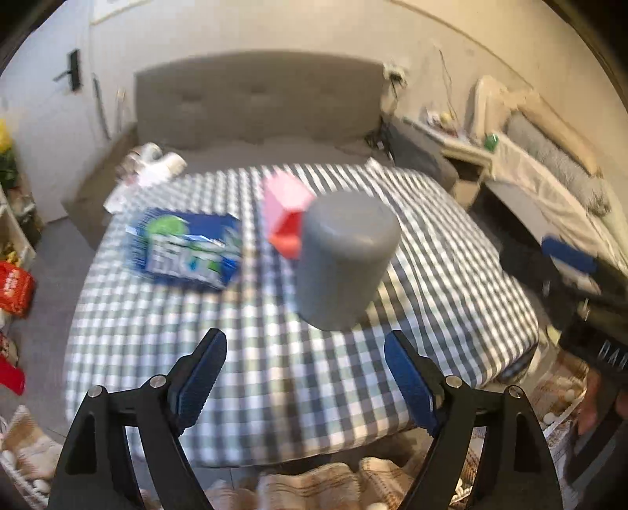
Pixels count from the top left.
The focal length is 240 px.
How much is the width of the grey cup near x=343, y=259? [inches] Around 2.3 inches across.
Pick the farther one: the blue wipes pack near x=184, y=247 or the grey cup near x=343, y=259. It's the blue wipes pack.
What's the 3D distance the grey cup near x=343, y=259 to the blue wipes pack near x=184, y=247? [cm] It comes to 12.6 centimeters.
